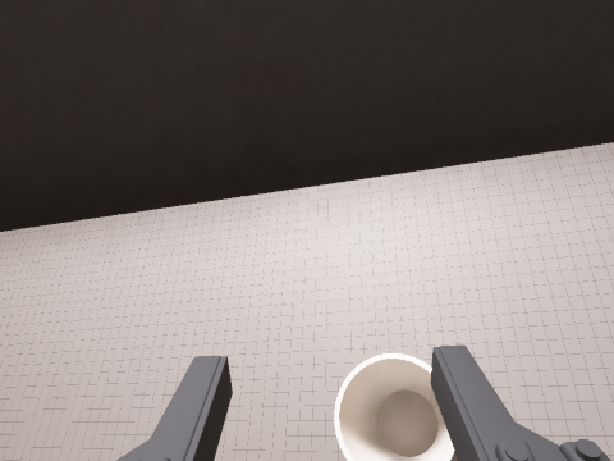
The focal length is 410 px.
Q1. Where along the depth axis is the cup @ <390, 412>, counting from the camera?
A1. 30.2cm

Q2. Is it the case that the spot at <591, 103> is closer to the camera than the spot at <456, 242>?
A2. nope

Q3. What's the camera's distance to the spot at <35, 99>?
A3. 58.7cm

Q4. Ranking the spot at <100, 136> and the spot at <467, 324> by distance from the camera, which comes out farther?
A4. the spot at <100, 136>

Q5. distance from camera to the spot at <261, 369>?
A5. 35.3cm

